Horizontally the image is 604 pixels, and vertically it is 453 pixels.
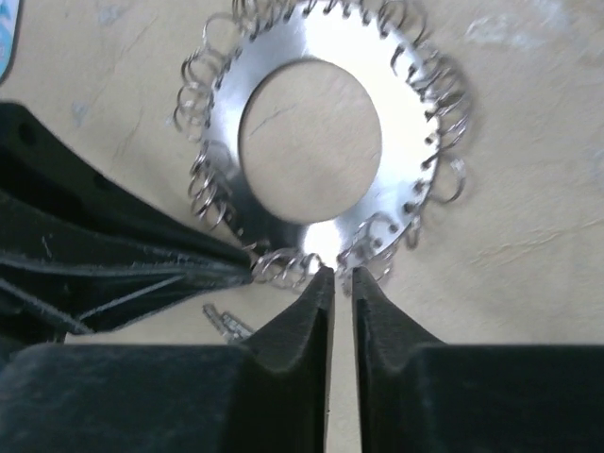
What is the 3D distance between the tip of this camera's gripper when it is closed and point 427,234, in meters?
0.07

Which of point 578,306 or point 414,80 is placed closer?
point 578,306

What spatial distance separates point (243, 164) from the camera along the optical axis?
242 mm

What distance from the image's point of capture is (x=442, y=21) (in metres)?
0.18

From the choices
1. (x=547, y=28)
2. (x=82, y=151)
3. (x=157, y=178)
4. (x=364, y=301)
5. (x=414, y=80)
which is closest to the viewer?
(x=364, y=301)

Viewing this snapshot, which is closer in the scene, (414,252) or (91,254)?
(91,254)

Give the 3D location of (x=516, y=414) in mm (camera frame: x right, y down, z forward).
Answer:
(16, 14, 29)

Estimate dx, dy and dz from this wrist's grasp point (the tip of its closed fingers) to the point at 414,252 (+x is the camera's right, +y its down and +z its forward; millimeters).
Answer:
(40, -5, 48)

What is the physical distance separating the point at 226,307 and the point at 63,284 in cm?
9.6

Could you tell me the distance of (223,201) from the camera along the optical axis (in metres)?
0.25

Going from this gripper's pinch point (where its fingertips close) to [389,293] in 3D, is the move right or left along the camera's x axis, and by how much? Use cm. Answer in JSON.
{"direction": "right", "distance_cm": 2.9}

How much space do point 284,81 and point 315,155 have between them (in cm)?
4.4

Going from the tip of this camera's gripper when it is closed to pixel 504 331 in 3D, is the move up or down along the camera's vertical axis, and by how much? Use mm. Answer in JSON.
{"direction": "down", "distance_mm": 31}

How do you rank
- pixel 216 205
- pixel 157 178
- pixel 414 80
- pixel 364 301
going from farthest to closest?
pixel 157 178, pixel 216 205, pixel 414 80, pixel 364 301

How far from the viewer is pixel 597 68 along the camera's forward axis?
0.15 m

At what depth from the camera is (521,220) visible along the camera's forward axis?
171mm

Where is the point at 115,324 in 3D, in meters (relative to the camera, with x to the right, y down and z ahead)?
(-0.090, 0.047, 0.208)

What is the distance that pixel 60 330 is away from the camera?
0.20 meters

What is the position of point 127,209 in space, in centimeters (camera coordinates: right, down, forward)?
(-7.3, -0.7, 18.1)

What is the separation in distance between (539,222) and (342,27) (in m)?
0.13

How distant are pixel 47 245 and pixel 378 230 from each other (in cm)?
13.7

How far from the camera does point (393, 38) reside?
7.58 inches

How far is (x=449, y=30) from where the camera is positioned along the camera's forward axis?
180mm

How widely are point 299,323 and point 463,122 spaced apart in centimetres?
13.4

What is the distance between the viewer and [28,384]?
1.35 inches

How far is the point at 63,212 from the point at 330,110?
0.417ft

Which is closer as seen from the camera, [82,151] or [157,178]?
[157,178]
